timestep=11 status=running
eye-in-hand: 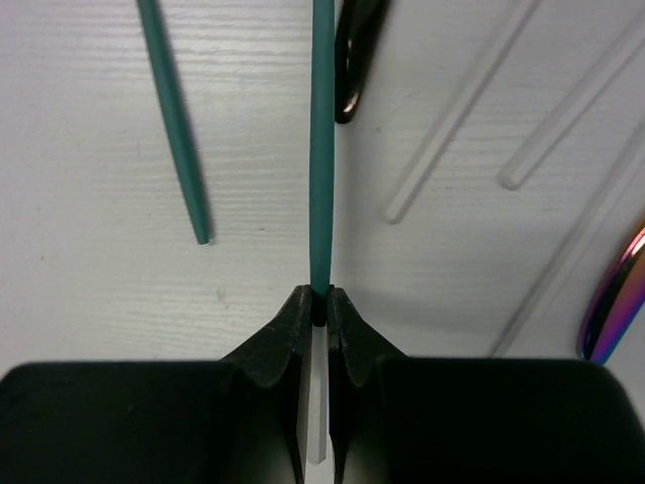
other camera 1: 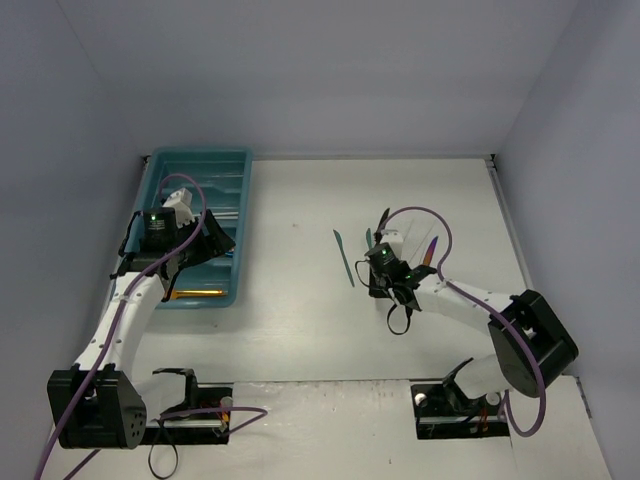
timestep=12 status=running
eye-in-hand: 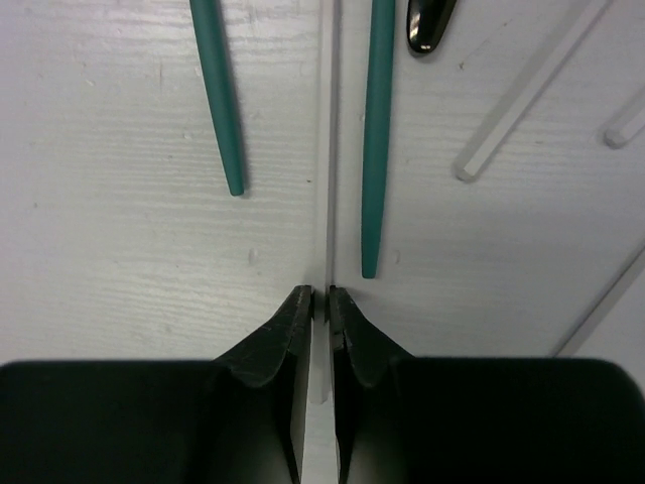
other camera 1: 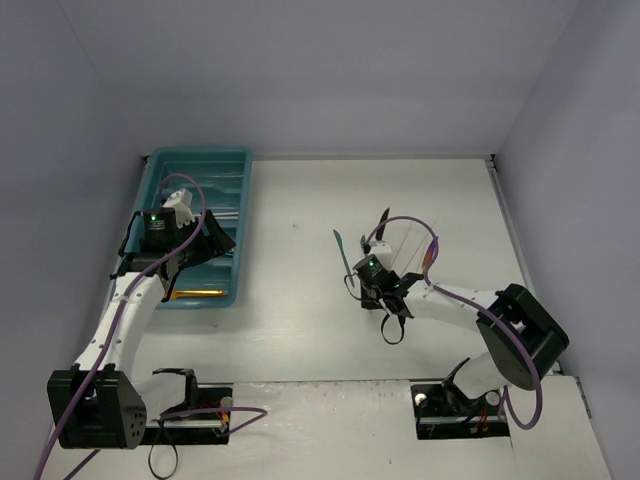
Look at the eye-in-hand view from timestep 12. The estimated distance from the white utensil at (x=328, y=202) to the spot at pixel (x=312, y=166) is 0.013 metres.
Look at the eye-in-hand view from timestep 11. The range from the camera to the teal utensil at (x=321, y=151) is 0.139 metres.
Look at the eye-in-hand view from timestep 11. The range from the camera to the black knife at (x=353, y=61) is 0.150 metres.
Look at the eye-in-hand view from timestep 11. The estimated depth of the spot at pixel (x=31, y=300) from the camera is 0.187 metres.
